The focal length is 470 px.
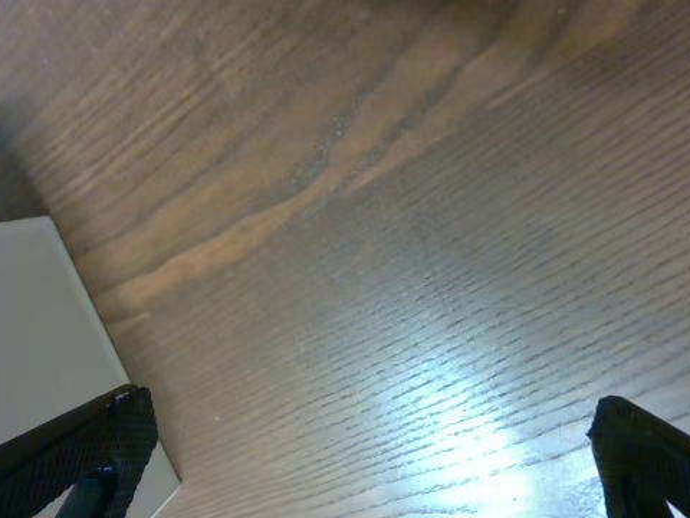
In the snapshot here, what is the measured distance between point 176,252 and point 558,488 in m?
0.236

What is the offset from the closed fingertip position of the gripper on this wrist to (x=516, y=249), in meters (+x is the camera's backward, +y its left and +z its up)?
(-0.115, -0.074, 0.039)

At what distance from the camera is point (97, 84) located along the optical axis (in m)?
0.254

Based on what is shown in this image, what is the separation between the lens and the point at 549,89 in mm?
191

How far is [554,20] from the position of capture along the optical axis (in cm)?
18.5

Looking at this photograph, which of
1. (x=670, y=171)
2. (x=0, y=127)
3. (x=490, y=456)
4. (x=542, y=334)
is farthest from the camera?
(x=0, y=127)

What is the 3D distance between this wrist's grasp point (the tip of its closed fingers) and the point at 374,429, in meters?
0.167

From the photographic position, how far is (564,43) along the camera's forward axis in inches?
7.33

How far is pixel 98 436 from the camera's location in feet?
0.266

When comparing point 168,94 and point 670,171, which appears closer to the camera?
point 670,171

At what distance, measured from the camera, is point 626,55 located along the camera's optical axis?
181 millimetres

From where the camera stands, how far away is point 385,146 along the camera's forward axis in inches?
8.53

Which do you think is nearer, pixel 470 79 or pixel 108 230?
pixel 470 79

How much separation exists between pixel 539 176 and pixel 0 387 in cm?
26.7

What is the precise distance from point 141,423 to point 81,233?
0.220 meters

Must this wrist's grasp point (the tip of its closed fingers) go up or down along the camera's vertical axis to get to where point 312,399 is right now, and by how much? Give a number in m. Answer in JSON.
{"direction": "down", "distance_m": 0.043}

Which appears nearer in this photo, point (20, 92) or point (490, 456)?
point (490, 456)

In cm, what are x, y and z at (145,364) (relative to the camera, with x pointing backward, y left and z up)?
(-28.7, 11.9, -6.4)

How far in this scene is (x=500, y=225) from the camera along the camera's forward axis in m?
0.209

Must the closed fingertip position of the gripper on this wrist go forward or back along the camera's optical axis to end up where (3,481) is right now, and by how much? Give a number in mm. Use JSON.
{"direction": "back", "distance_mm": 30}

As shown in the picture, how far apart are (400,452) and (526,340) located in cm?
9.3

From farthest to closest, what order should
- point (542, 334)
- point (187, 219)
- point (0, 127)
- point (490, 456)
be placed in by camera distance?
point (0, 127) > point (187, 219) > point (490, 456) > point (542, 334)

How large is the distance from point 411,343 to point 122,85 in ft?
0.661

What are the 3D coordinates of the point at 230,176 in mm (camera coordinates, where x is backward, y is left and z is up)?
(-243, 58, 42)

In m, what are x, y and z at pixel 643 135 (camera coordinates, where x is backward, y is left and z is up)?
(-0.185, -0.123, 0.051)

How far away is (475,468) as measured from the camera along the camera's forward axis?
0.240 m

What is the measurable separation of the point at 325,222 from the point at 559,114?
0.384 feet
